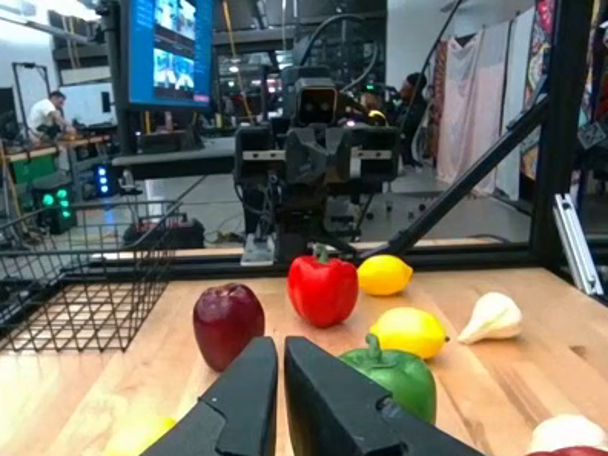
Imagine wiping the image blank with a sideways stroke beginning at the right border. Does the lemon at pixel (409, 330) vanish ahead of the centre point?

yes

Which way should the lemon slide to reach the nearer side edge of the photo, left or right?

right

